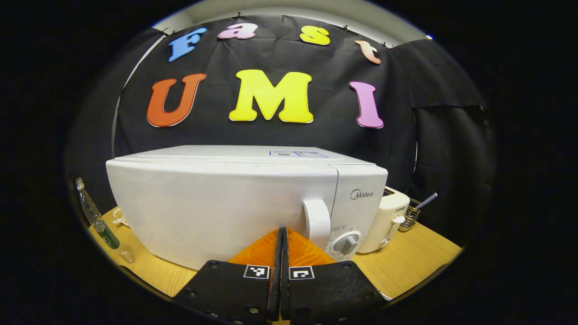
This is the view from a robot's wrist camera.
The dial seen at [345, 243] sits 14.4 cm from the camera.
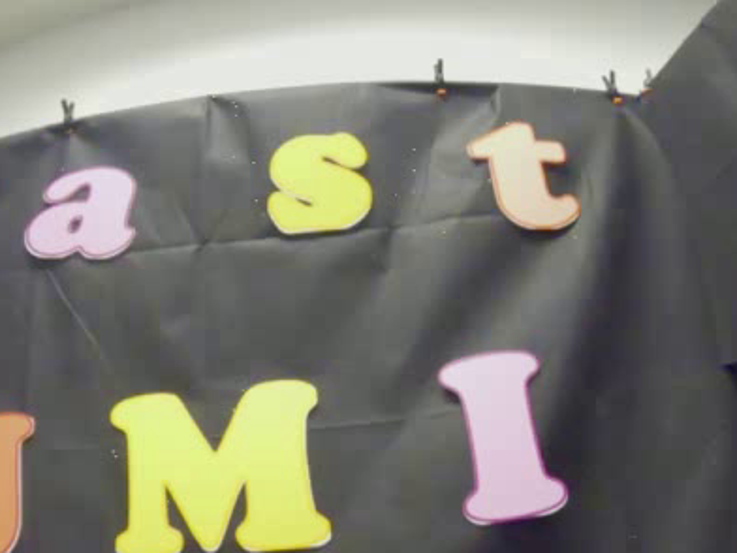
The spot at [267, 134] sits 124.1 cm from the camera.
